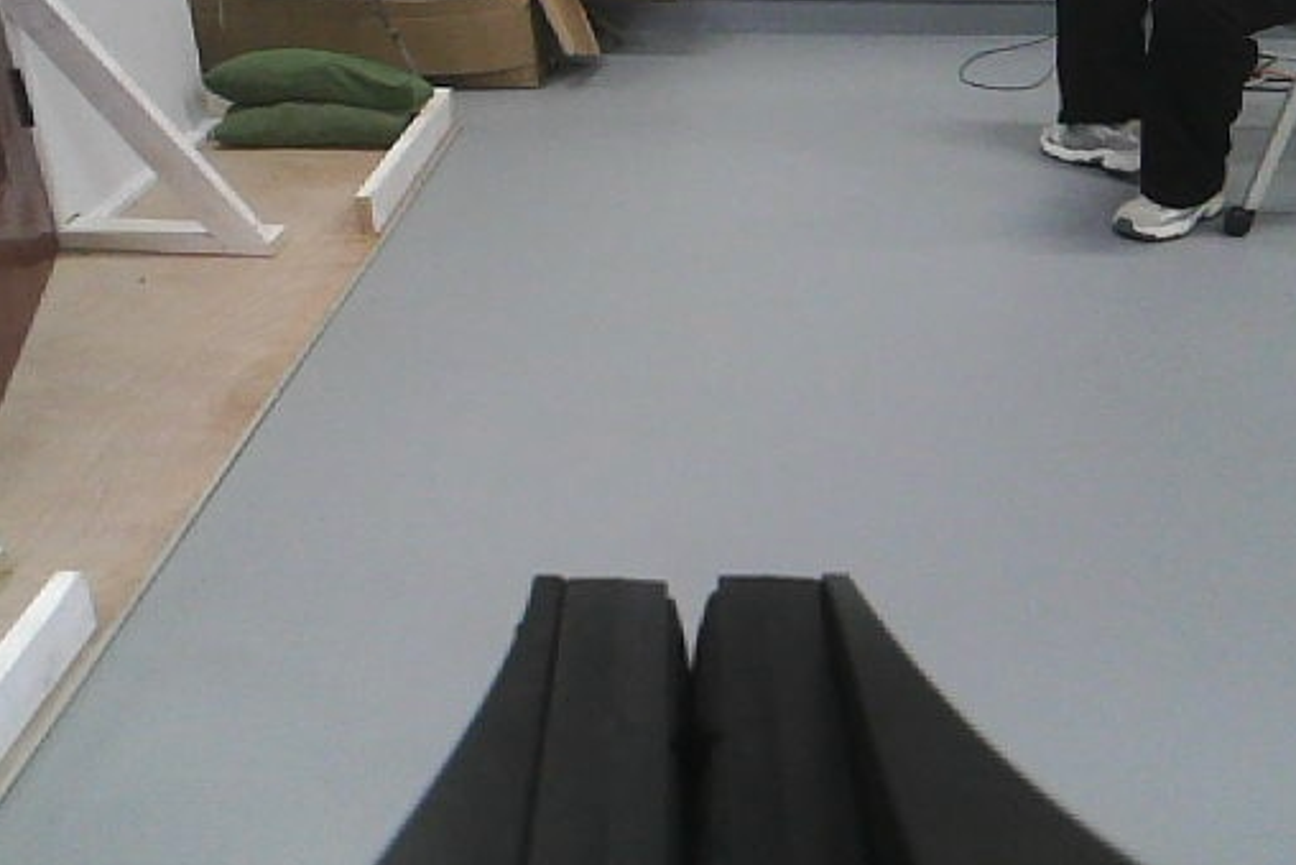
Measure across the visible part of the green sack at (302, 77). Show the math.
Actual size ≈ 47.2 cm
Edges: (208, 73), (429, 84)
Size in the image = sqrt((429 - 208)^2 + (84 - 73)^2) = 221 px
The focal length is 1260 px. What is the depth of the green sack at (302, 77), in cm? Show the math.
Distance = focal length * actual size / size in the image = 1260 * 47.2 / 221 = 269.1 cm
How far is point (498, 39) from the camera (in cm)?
313.1
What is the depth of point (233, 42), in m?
3.18
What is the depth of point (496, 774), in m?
0.11
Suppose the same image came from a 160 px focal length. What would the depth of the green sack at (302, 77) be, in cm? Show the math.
Distance = focal length * actual size / size in the image = 160 * 47.2 / 221 = 34.2 cm
